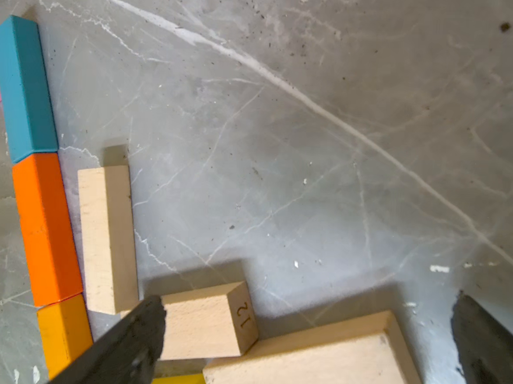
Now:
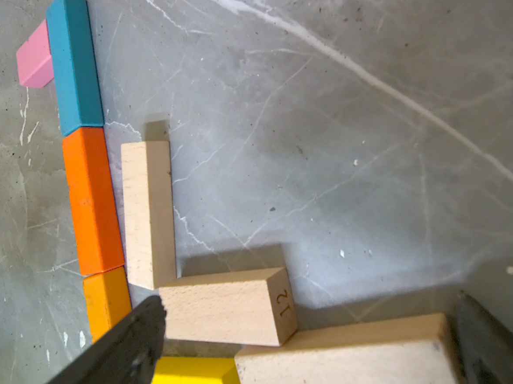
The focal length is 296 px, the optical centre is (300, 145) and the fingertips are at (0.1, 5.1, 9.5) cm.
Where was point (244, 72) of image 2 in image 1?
[202, 99]
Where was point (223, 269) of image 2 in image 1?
[186, 288]
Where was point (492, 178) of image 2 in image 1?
[416, 191]
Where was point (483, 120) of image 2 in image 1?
[406, 143]
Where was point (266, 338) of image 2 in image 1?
[228, 350]
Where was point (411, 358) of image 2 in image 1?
[363, 352]
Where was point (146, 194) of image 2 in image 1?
[105, 219]
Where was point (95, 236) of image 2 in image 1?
[50, 265]
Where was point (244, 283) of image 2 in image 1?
[206, 299]
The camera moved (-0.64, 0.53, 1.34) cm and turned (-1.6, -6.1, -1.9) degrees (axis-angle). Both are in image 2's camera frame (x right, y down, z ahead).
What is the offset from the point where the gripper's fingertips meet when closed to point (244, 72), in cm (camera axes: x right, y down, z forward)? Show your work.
In image 1: (202, 99)
Lens distortion: small
Corrected for the turn = (202, 99) rotated by (1.6, 6.1, 1.9) degrees = (237, 89)
Shift in y = 89 - 72 = 17 px
Pixels from centre = 89 - 145 = -56 px
Depth = (focal length * move down - pixels from centre * move ahead) / shift = (296 * 0.53 - (-56) * 1.34) / 17 = (156.88 - (-75.04)) / 17 = 231.92 / 17 = 13.6 cm
Right of the camera ~ -2.6 cm
Down from the camera ~ -3.1 cm
From the fingertips = (right, down, depth) - fingertips = (-2.6, -3.1, 13.6) - (0.1, 5.1, 9.5) = (-2.7, -8.2, 4.1) cm
Between the fingers? no
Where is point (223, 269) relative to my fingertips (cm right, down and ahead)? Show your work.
In image 1: (186, 288)
Lens distortion: small
Corrected for the turn = (186, 288) rotated by (1.6, 6.1, 1.9) degrees = (218, 270)
Shift in x = 218 - 223 = -5 px, too small to triangulate
Depth by eye ~ 15.3 cm
Right of the camera ~ -4.0 cm
Down from the camera ~ 6.0 cm
From the fingertips = (right, down, depth) - fingertips = (-4.0, 6.0, 15.3) - (0.1, 5.1, 9.5) = (-4.1, 0.9, 5.8) cm
Between the fingers? no
